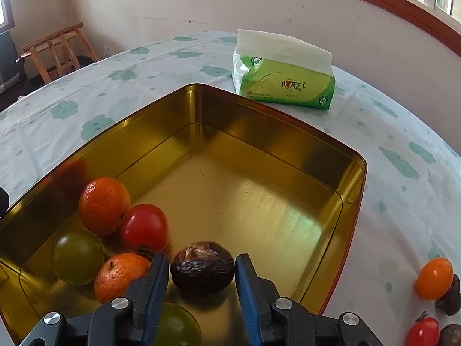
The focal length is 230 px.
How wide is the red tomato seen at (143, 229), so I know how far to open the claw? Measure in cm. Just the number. 3.0
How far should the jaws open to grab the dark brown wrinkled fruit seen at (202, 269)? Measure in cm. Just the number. 3.3
